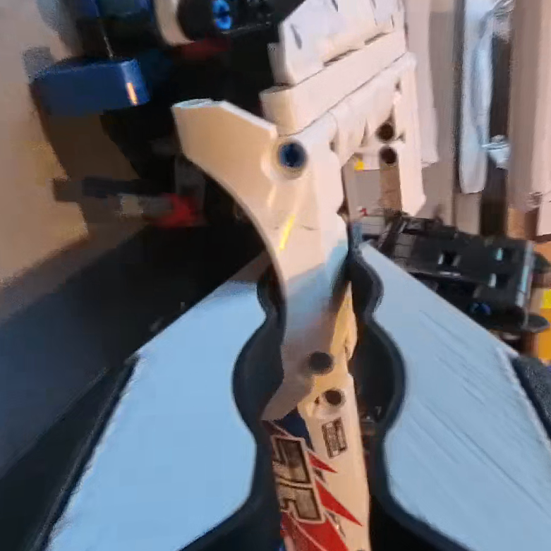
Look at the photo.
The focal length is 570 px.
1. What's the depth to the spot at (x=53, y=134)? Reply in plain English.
Close to 12.6 centimetres.
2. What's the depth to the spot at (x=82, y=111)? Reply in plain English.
Close to 11.9 centimetres.
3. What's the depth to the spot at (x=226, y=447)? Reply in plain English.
Close to 7.9 centimetres.
